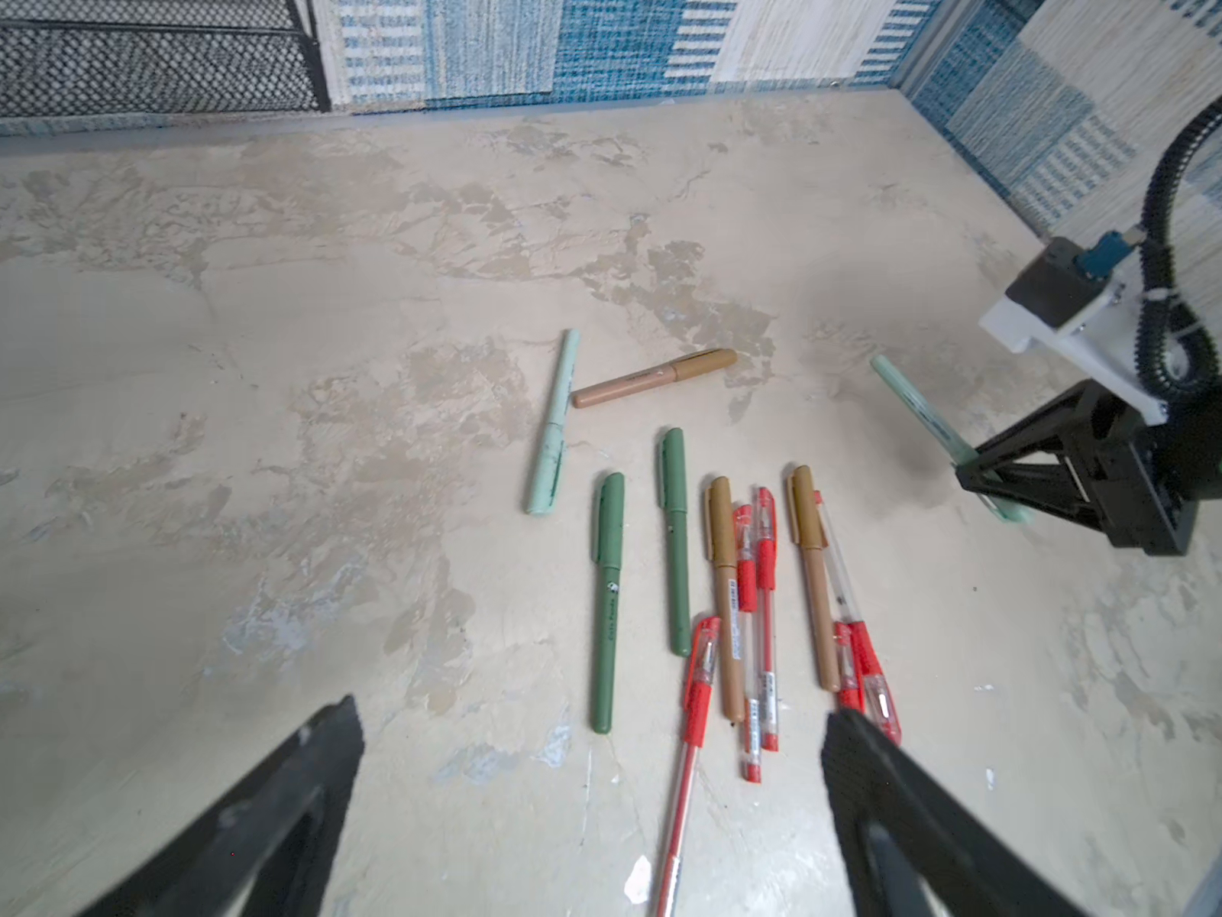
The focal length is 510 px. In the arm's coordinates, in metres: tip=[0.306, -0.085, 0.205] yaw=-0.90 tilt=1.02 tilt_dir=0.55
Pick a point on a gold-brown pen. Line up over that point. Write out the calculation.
Gold-brown pen: pixel (652, 377)
Spot straight below the gripper: (506, 760)
Gap right in the image ≈ 0.086 m
Gap up in the image ≈ 0.226 m
Image right, in the arm's axes = (cos(yaw), sin(yaw)) = (cos(-0.90), sin(-0.90)) = (0.622, -0.783)
Image up, in the arm's axes = (-sin(yaw), cos(yaw)) = (0.783, 0.622)
Move = gap right × image right + gap up × image up = 0.086 × (0.622, -0.783) + 0.226 × (0.783, 0.622) = (0.230, 0.073) m
Goal = tip + move = (0.306, -0.085) + (0.230, 0.073) = (0.536, -0.012) m
Distance to move = √(0.230² + 0.073²) = 0.241 m
Lined up before moving (within 0.02 m)? 0.241 ≥ 0.02, so no
